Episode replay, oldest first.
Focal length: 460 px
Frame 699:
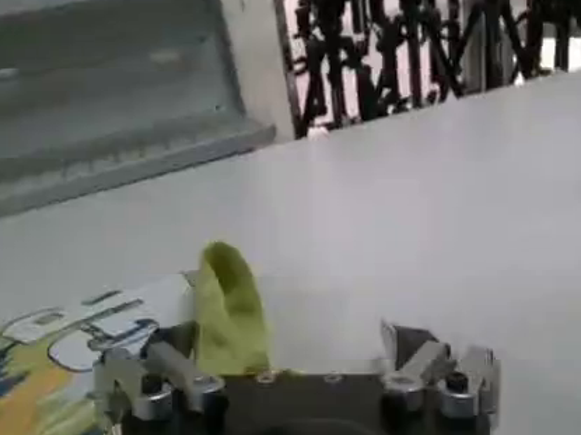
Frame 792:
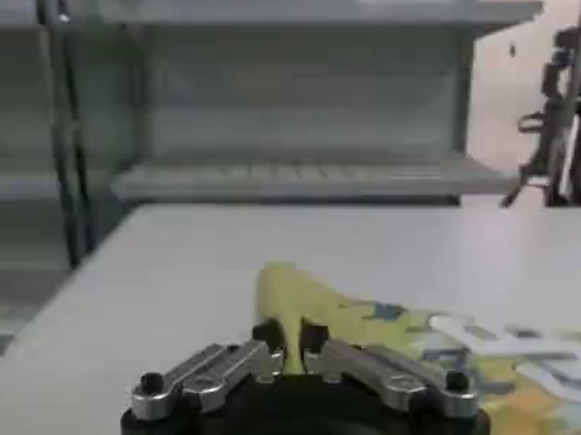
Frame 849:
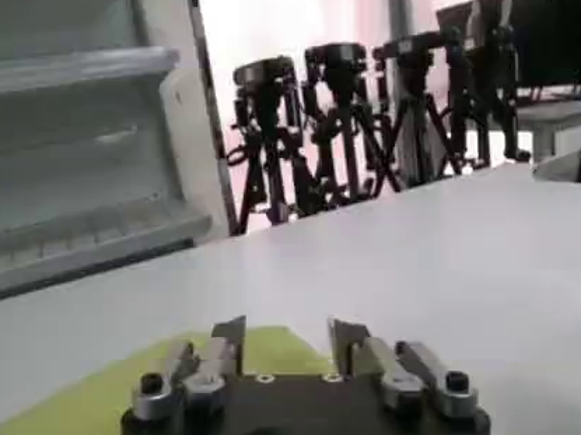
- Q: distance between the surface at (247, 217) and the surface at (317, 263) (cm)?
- 92.0 centimeters
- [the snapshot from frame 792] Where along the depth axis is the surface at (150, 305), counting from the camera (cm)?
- 36.5 centimeters
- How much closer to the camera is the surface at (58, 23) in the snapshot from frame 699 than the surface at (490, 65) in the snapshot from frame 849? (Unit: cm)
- 37.9 centimeters
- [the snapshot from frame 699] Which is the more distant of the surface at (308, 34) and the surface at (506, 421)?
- The surface at (308, 34)
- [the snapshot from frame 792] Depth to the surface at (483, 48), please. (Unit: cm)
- 132.2 centimeters
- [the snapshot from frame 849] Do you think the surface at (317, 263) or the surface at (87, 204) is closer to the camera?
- The surface at (317, 263)
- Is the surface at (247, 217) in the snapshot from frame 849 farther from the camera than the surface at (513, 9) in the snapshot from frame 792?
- Yes
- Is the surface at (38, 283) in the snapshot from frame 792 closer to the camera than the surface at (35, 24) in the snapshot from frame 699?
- No
